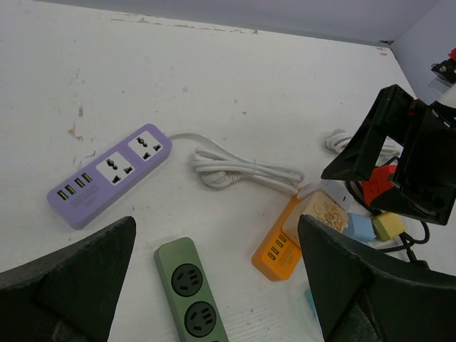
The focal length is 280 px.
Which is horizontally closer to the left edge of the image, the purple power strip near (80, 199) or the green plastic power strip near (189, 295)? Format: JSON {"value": "the purple power strip"}
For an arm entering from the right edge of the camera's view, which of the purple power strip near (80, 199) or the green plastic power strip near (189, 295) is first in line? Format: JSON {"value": "the green plastic power strip"}
